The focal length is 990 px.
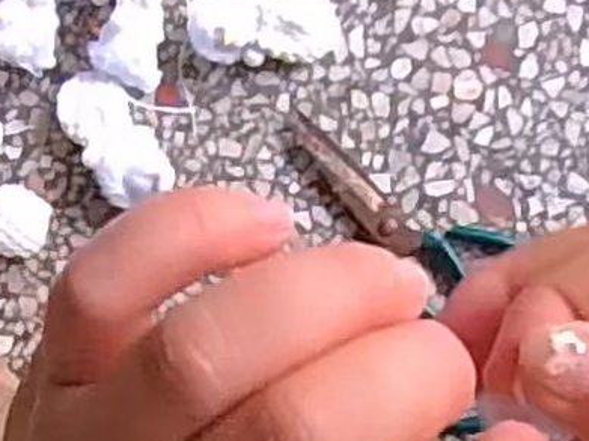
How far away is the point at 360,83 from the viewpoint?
0.602 meters

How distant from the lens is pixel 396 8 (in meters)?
0.606

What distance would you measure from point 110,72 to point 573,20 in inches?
10.91

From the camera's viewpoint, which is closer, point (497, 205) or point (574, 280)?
point (574, 280)

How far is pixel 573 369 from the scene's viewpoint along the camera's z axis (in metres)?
0.185

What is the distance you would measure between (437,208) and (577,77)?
114mm

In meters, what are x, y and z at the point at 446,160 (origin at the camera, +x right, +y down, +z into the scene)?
(0.091, -0.036, 0.600)

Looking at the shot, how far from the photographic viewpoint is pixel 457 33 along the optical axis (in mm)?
604

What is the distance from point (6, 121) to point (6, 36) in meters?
0.059

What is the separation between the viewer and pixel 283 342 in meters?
0.138

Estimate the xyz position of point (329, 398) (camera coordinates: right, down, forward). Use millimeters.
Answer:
(5, 24, 133)

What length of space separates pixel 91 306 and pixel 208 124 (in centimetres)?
45.6

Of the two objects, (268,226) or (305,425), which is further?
(268,226)

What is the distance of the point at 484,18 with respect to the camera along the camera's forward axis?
23.83 inches

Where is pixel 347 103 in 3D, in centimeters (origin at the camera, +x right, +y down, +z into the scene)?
(3.1, -7.1, 60.1)

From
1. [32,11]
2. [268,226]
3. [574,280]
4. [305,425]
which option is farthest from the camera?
[32,11]

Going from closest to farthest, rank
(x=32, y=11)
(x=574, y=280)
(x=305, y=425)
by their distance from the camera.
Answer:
(x=305, y=425) < (x=574, y=280) < (x=32, y=11)

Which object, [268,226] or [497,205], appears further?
[497,205]

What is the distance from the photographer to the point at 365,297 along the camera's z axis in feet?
0.479

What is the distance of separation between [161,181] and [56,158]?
8.2cm

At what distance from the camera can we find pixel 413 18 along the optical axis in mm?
606

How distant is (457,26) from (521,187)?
10.4cm

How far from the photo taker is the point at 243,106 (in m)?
0.601
